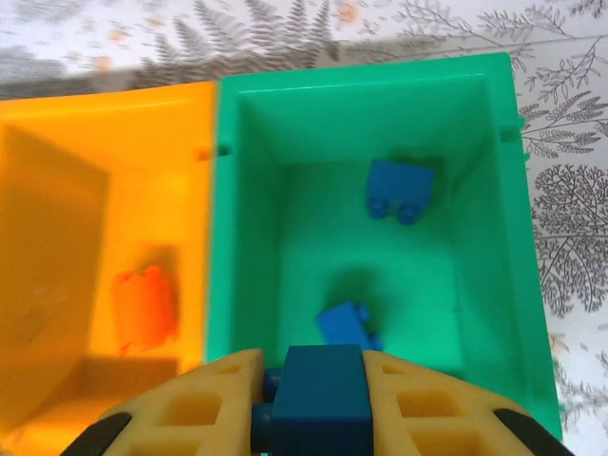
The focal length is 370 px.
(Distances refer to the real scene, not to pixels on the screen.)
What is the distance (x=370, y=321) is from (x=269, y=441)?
149 mm

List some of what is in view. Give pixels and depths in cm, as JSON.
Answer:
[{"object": "smooth-sided held blue brick", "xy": [324, 408], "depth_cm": 6.2}]

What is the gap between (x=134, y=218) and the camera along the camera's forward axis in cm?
24.0

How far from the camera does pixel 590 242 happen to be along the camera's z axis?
0.641 feet

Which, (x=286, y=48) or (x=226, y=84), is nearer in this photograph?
(x=226, y=84)

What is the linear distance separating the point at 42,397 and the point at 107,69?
0.222m

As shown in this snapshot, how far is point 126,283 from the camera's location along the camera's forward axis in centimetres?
20.0

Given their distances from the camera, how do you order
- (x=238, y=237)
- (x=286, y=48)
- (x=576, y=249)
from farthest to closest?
1. (x=286, y=48)
2. (x=576, y=249)
3. (x=238, y=237)

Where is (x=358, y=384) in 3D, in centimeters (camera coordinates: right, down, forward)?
(1.0, 3.1, 7.2)

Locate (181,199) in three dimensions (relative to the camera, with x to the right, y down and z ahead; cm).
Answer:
(-8.0, -1.8, 23.7)

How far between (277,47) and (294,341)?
19.2 centimetres

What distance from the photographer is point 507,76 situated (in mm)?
140

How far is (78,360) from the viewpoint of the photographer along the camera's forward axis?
0.707ft

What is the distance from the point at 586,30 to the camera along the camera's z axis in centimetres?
21.8

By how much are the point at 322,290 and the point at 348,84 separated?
11.2 cm

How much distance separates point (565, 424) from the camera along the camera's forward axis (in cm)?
18.1

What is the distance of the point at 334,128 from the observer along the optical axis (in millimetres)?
185
